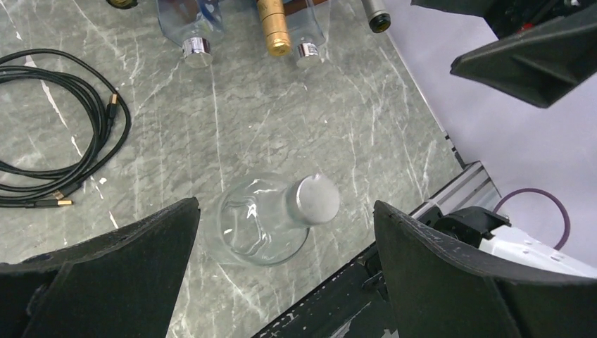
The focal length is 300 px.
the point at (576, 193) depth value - 0.548 metres
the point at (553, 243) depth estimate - 0.608 metres
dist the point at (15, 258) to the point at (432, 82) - 0.726 metres
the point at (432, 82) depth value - 0.649 metres
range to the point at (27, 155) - 0.333 metres
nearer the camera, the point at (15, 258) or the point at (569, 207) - the point at (15, 258)
